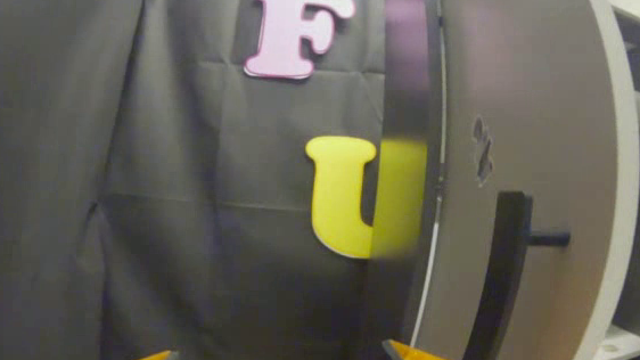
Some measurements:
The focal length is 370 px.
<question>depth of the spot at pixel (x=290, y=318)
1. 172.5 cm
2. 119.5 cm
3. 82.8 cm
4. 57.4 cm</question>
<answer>3</answer>
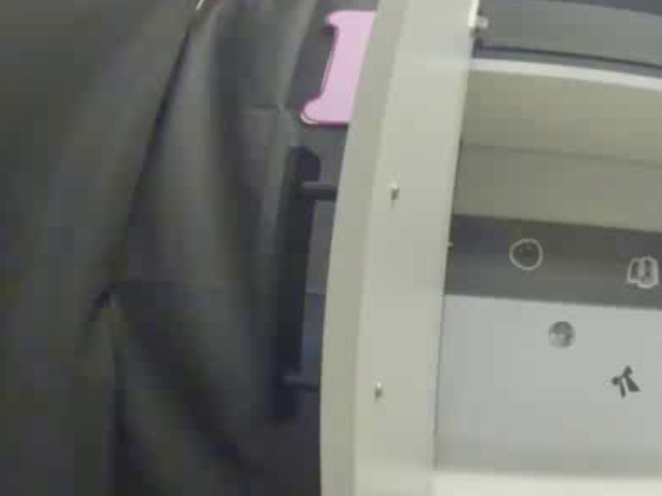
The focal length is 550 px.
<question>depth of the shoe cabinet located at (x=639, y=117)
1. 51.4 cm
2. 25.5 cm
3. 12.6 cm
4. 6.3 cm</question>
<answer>1</answer>
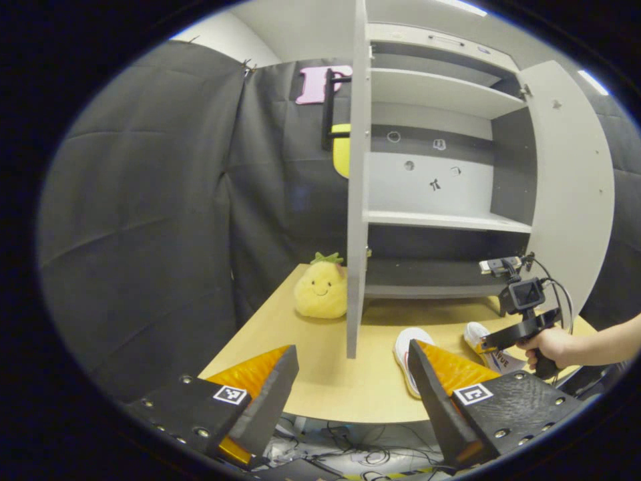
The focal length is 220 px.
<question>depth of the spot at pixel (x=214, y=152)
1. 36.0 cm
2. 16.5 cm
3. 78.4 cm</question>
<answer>3</answer>
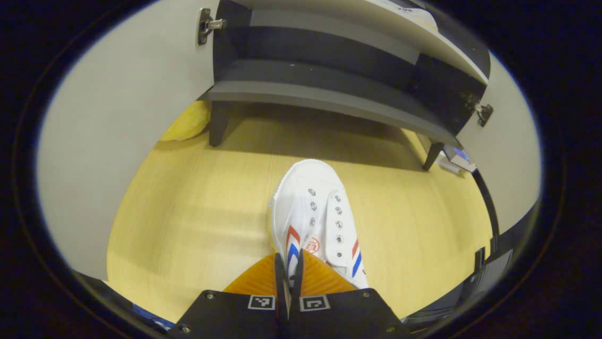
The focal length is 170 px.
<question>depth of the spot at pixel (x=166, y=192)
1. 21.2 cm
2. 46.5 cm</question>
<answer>1</answer>
